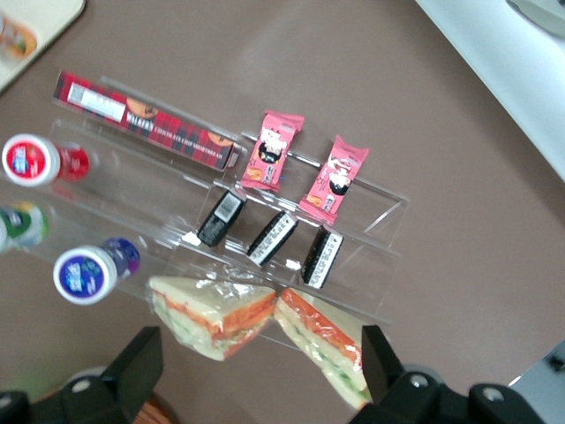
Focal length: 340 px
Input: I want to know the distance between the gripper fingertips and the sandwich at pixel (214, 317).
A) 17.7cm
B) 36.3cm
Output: A)
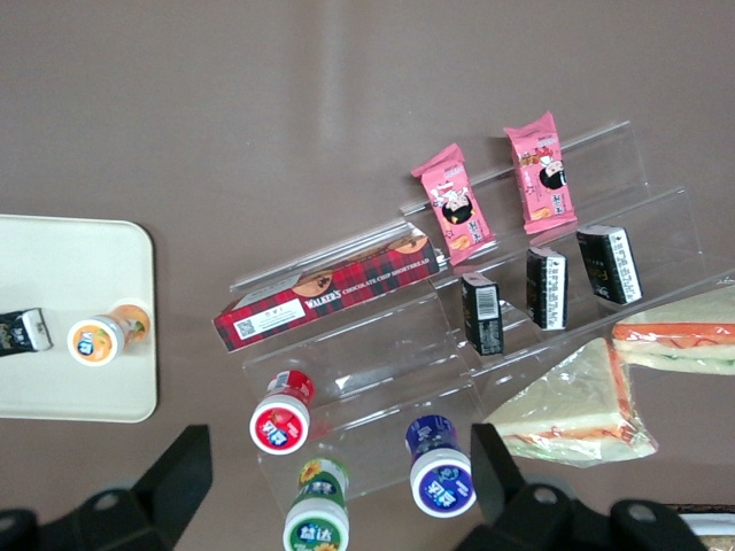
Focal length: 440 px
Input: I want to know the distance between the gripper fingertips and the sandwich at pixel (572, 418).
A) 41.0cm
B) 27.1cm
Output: B)
